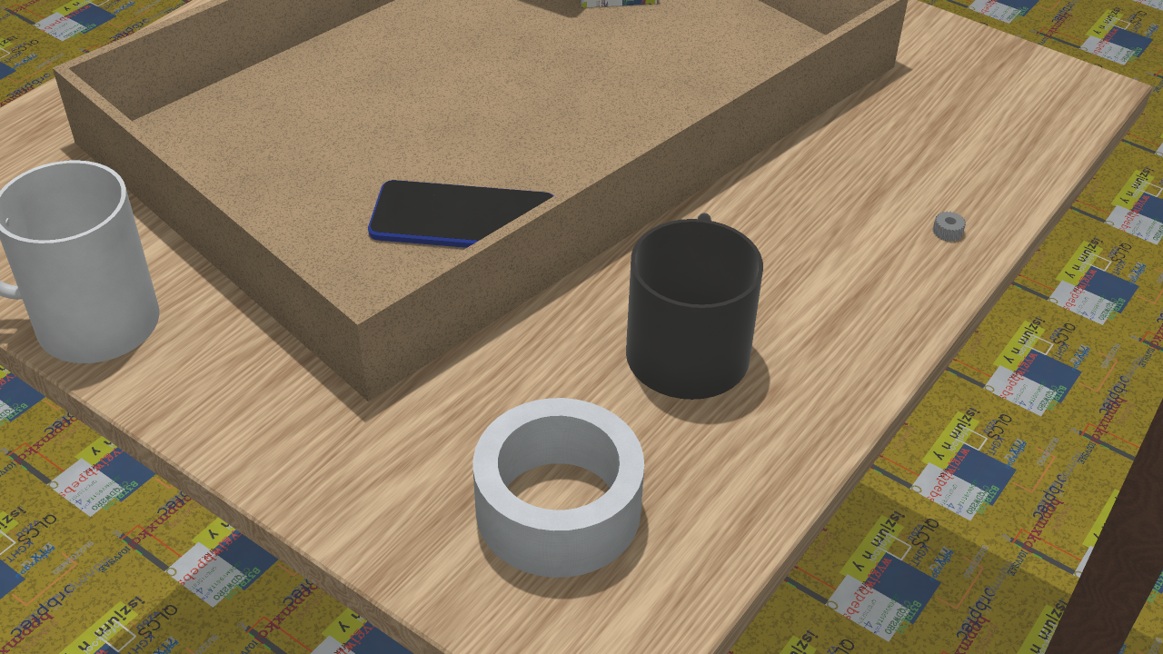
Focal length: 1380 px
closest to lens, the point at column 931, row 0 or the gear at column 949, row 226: the gear at column 949, row 226
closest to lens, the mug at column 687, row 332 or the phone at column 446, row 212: the mug
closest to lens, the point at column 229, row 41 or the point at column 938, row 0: the point at column 229, row 41
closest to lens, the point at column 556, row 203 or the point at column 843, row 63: the point at column 556, row 203
